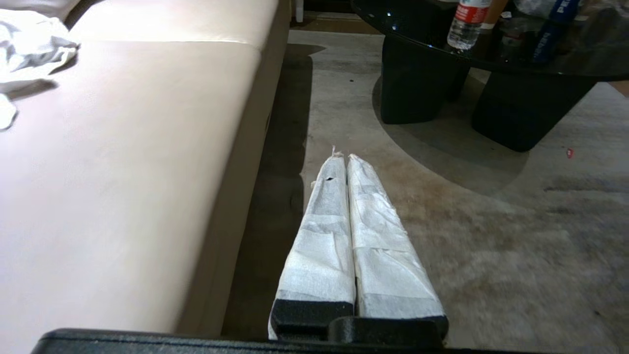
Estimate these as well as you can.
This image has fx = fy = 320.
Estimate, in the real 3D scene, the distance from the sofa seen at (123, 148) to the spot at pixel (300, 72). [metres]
Roughly 1.187 m in a straight line.
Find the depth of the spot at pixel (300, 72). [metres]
The spot at pixel (300, 72) sits about 1.519 m away.
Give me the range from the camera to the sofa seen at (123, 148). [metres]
Estimated at 0.453 m.
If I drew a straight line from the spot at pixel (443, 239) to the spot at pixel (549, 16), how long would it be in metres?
Best guess: 0.726 m.
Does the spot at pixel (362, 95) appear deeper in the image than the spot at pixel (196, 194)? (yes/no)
Yes
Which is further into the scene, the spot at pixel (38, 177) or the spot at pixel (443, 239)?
It would be the spot at pixel (443, 239).
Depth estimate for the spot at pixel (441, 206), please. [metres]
It's roughly 0.970 m from the lens.
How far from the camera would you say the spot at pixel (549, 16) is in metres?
Looks like 0.927 m.
